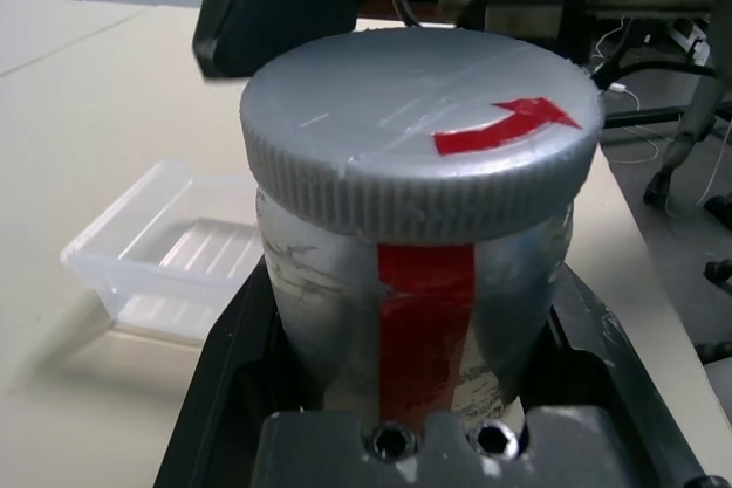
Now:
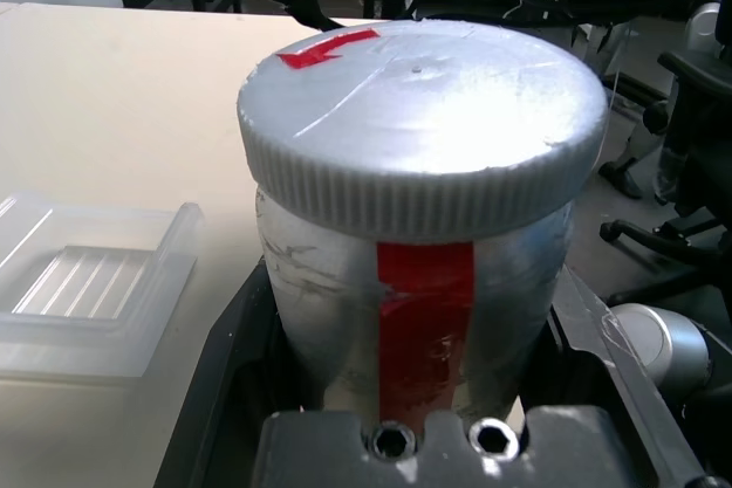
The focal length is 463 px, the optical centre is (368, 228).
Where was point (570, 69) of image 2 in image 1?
on the gripper
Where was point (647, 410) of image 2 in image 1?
on the gripper
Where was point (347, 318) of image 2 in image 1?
on the gripper
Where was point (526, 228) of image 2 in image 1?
on the gripper
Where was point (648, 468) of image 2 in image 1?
on the gripper
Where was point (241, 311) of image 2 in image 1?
on the gripper
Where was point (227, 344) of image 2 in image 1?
on the gripper
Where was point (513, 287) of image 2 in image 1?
on the gripper
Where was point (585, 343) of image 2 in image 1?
on the gripper
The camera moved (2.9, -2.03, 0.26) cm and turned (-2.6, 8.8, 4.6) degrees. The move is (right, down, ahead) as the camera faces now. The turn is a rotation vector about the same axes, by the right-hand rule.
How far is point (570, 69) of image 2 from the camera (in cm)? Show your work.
Match in image 1: it moves with the camera, so can't triangulate
Estimated depth ≈ 7.1 cm
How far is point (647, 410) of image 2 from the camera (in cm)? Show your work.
Match in image 1: it moves with the camera, so can't triangulate
Estimated depth ≈ 6.7 cm
